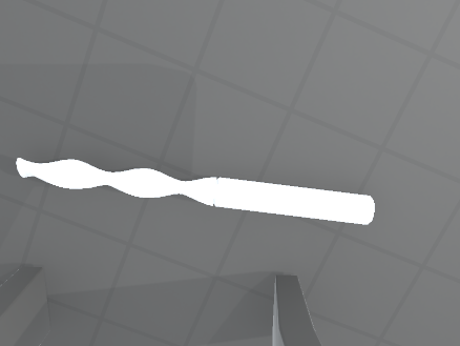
> I need to know whether the drill bit is less than 2 centimetres from the hand's fingertips.
No
